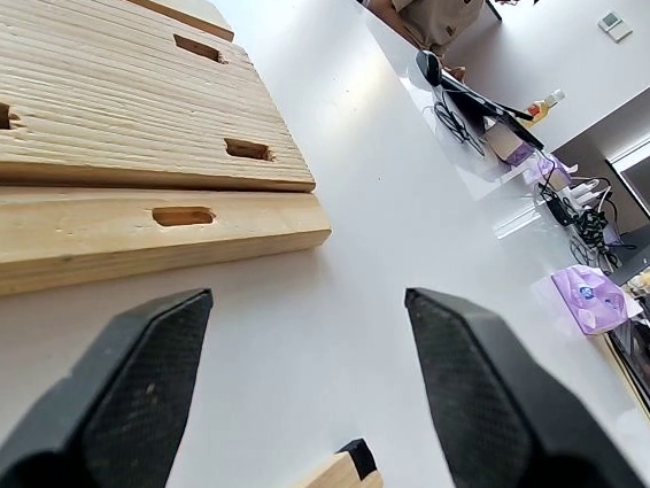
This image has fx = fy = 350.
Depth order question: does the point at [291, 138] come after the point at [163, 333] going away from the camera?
yes
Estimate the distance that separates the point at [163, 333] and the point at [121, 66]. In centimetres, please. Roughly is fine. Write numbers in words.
eighteen centimetres
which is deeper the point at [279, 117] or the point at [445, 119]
the point at [445, 119]
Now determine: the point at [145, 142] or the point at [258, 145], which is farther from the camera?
the point at [258, 145]
